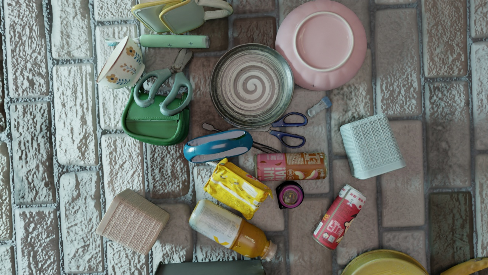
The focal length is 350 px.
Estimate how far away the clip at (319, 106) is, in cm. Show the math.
Endpoints: (309, 116), (329, 99)
Actual span ≈ 5.6 cm
Apparent span = sqrt((329 - 309)^2 + (116 - 99)^2) = 26 px
Distance = focal length * actual span / apparent span = 350 * 5.6 / 26 = 75.4 cm
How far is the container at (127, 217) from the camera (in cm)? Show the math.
Endpoints: (108, 208), (158, 236)
Actual span ≈ 11.9 cm
Apparent span = sqrt((158 - 108)^2 + (236 - 208)^2) = 57 px
Distance = focal length * actual span / apparent span = 350 * 11.9 / 57 = 73.1 cm
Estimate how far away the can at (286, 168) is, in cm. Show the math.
Endpoints: (255, 167), (326, 165)
Actual span ≈ 14.9 cm
Apparent span = sqrt((326 - 255)^2 + (167 - 165)^2) = 71 px
Distance = focal length * actual span / apparent span = 350 * 14.9 / 71 = 73.5 cm
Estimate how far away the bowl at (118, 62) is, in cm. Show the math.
Endpoints: (132, 39), (103, 86)
Actual span ≈ 11.4 cm
Apparent span = sqrt((132 - 103)^2 + (86 - 39)^2) = 55 px
Distance = focal length * actual span / apparent span = 350 * 11.4 / 55 = 72.5 cm
